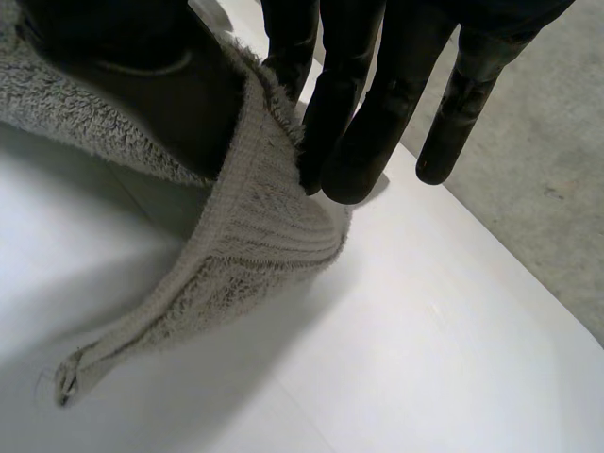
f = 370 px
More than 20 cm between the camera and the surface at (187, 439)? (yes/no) No.
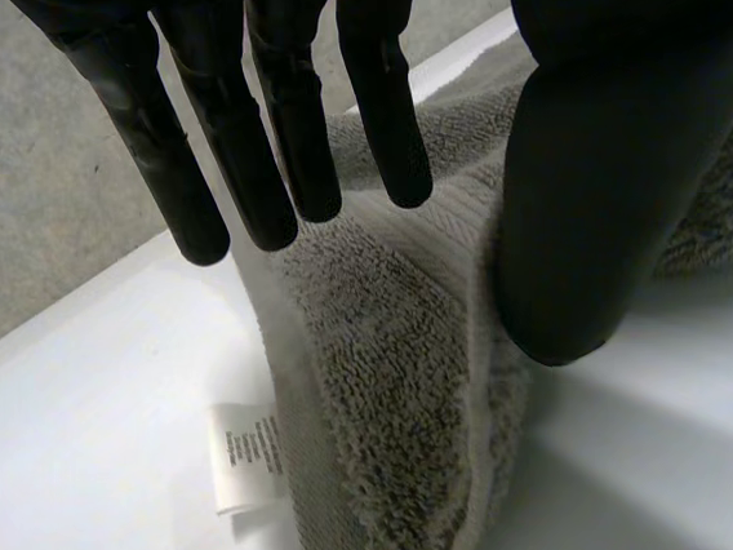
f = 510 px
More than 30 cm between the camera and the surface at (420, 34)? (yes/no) Yes.
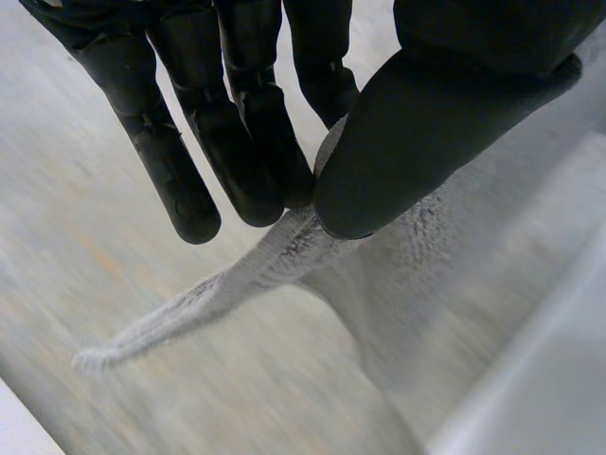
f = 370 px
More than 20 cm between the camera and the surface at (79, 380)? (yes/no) Yes.
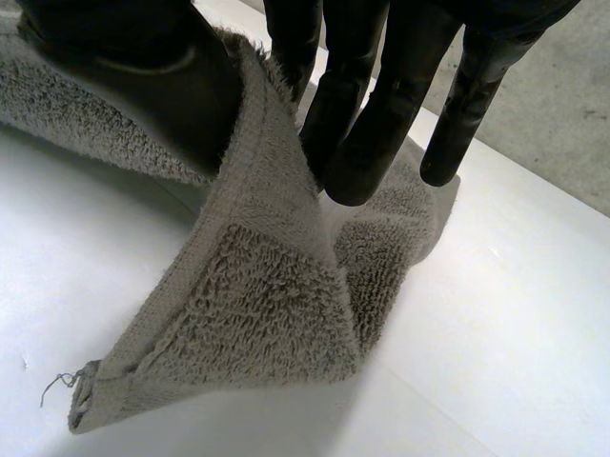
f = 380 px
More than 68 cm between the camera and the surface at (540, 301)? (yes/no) No.
